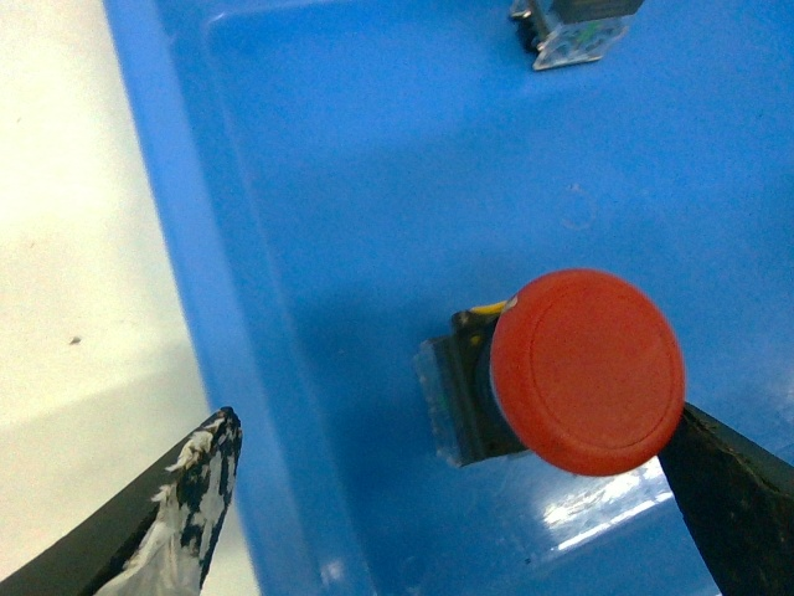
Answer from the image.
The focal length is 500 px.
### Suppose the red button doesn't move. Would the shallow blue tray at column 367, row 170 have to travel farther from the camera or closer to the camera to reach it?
closer

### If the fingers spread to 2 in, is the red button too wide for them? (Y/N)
N.

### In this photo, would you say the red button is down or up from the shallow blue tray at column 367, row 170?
down

